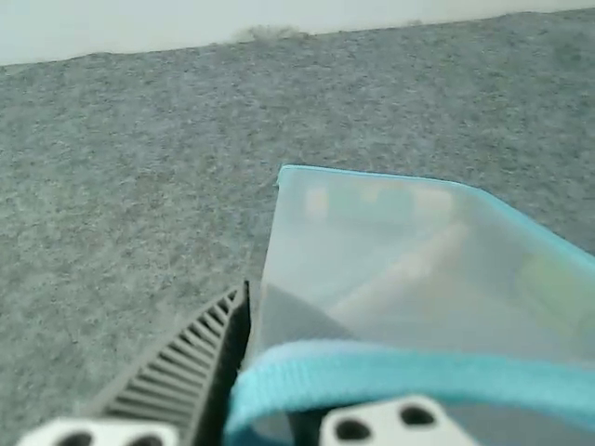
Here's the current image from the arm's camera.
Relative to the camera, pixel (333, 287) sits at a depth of 19.9 cm.
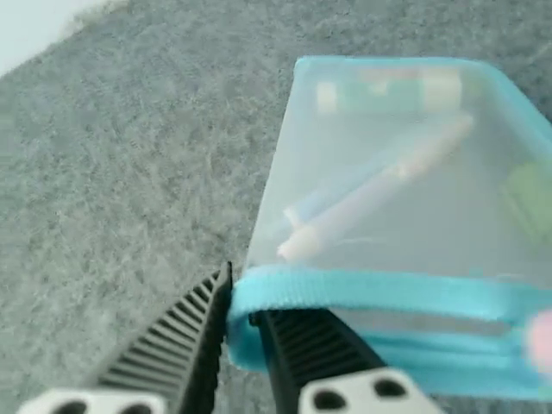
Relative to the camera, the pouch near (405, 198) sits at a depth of 17.8 cm.
